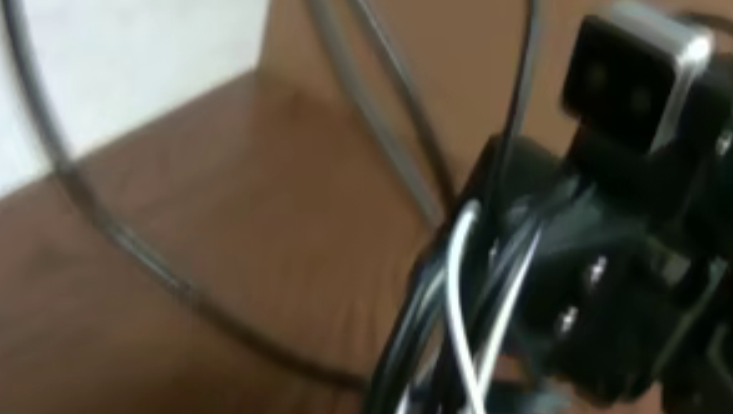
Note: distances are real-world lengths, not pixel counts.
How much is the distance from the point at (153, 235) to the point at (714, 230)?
545 mm
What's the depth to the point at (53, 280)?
679 mm
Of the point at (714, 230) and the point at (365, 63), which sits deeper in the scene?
The point at (365, 63)
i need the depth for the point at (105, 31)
777 mm
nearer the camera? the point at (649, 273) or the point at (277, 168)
The point at (649, 273)
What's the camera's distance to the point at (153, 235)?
757 mm
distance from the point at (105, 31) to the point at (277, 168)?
219 mm
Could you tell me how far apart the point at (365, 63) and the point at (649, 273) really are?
787 mm
